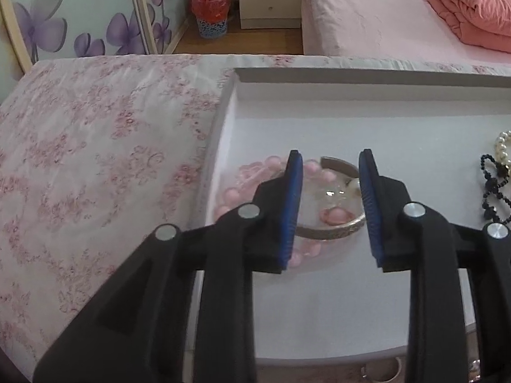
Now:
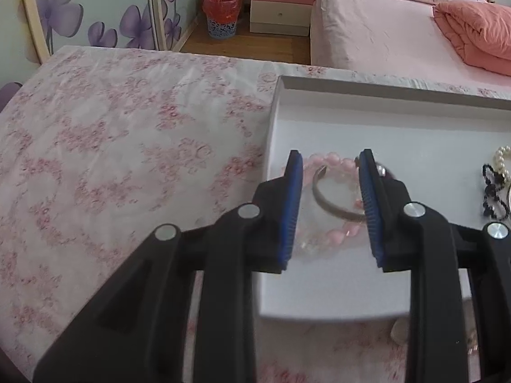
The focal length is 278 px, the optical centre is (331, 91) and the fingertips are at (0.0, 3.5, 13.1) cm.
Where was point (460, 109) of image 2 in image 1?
[453, 90]
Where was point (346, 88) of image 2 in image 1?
[319, 76]
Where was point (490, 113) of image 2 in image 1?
[488, 93]
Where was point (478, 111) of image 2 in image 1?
[475, 92]
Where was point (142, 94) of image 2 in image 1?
[103, 102]
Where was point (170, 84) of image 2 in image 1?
[129, 89]
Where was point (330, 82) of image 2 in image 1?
[300, 70]
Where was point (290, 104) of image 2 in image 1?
[252, 99]
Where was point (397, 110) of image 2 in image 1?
[376, 95]
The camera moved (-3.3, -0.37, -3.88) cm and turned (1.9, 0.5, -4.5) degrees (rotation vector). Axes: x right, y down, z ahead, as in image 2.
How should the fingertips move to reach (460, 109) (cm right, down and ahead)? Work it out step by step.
In image 1: (453, 90)
Lens distortion: too large to triangulate
Depth ≈ 29.8 cm
Right of the camera ≈ 15.0 cm
Down from the camera ≈ 2.1 cm
Offset = (right, down, depth) - fingertips = (15.0, 2.1, 29.8) - (0.0, 3.5, 13.1) = (15.0, -1.4, 16.7) cm
Between the fingers? no
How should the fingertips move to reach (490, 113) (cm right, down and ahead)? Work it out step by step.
In image 1: (488, 93)
Lens distortion: too large to triangulate
Depth ≈ 30.5 cm
Right of the camera ≈ 19.9 cm
Down from the camera ≈ 2.7 cm
Offset = (right, down, depth) - fingertips = (19.9, 2.7, 30.5) - (0.0, 3.5, 13.1) = (19.9, -0.8, 17.4) cm
Between the fingers? no
